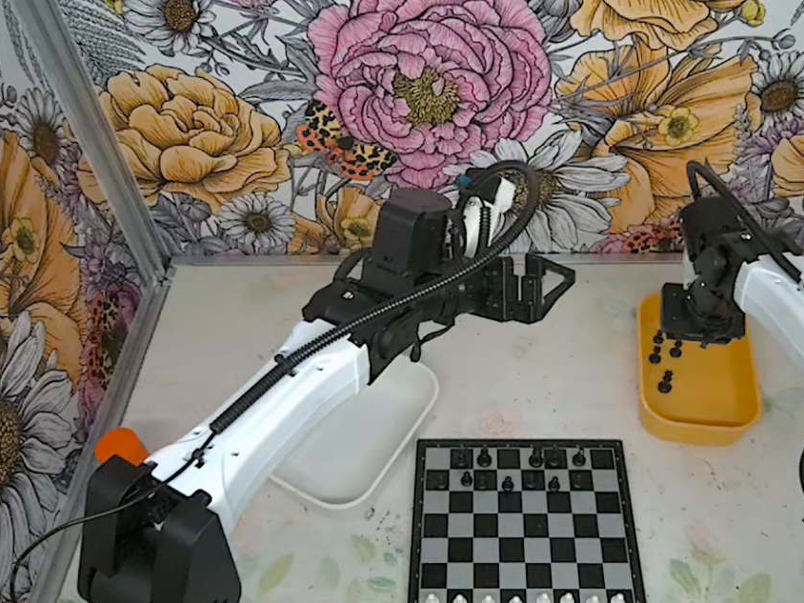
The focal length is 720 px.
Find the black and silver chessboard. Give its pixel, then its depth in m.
(521, 550), 0.894 m
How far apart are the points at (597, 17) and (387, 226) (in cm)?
53.5
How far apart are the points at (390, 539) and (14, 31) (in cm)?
79.6
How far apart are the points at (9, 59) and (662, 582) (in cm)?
103.8
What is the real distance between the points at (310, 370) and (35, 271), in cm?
60.6
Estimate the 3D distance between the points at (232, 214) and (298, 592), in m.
0.647
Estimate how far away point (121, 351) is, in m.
1.186
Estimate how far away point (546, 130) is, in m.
1.098
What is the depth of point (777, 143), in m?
1.120
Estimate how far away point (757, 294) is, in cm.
70.3
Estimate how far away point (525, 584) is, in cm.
86.5
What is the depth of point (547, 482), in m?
0.953
